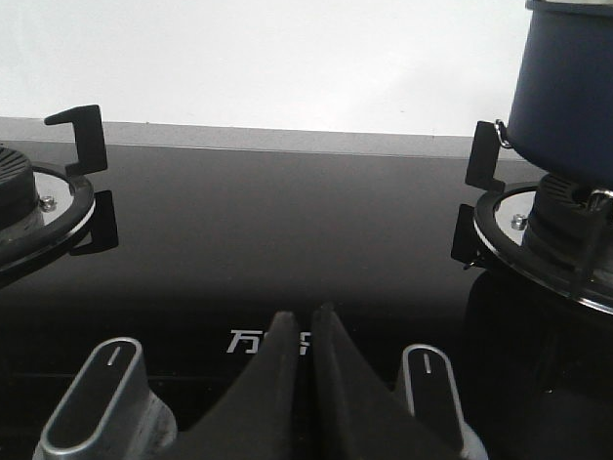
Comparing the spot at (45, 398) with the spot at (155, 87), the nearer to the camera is the spot at (45, 398).
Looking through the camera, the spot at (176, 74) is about 20.5 in away.
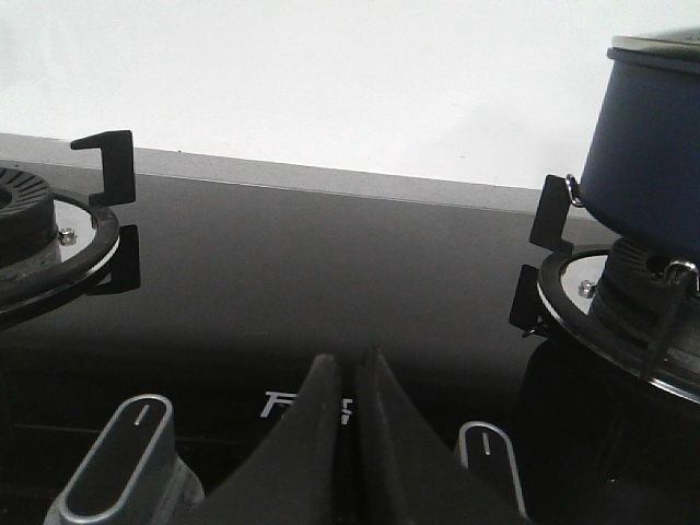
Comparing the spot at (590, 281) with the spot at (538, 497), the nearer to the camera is the spot at (538, 497).
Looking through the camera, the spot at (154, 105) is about 21.1 in away.
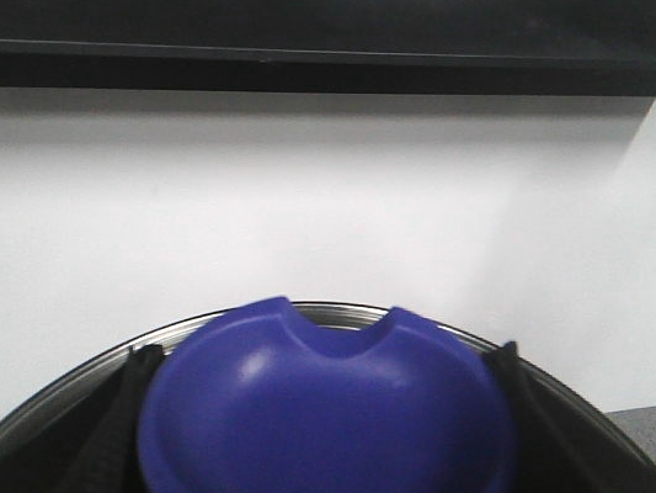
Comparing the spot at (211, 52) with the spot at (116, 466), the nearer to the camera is the spot at (116, 466).
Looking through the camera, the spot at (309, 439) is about 3.9 in away.
